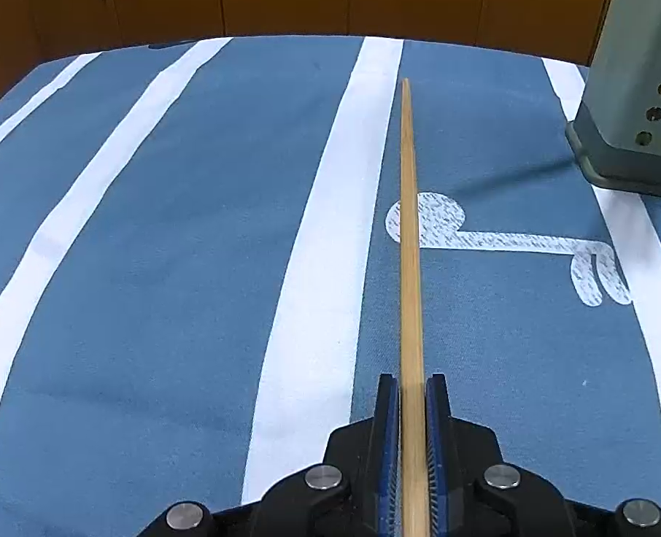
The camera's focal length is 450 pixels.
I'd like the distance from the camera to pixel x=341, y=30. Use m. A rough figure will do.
Somewhere near 1.21 m.
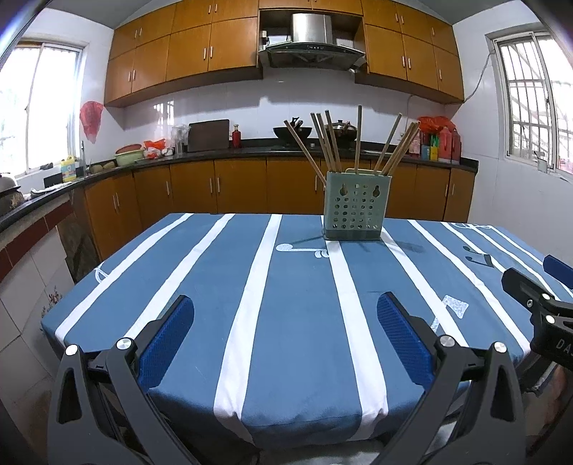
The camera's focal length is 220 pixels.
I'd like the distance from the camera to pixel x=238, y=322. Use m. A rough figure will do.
Somewhere near 0.24 m.
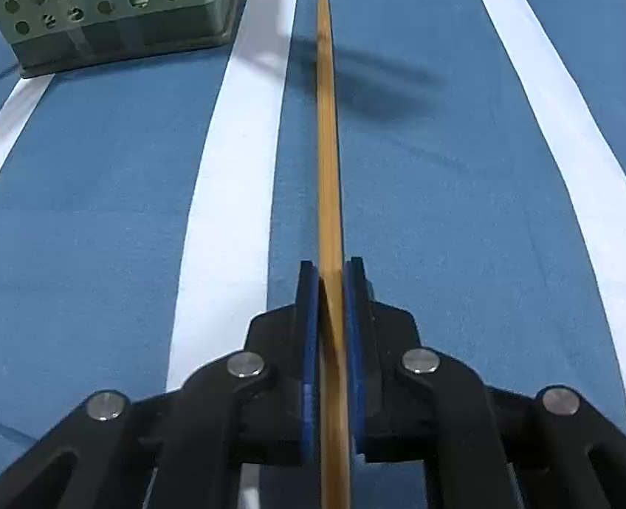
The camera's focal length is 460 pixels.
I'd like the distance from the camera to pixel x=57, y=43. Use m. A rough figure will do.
Somewhere near 0.19 m.
